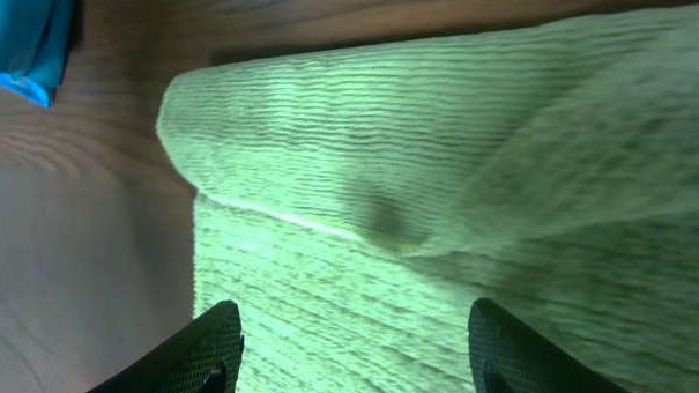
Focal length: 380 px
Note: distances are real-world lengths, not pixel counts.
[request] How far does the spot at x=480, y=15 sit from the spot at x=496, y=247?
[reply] It comes to 6.3 centimetres.
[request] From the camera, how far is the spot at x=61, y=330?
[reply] The depth is 35.4 centimetres.
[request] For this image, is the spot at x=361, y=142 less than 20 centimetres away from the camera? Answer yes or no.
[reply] yes
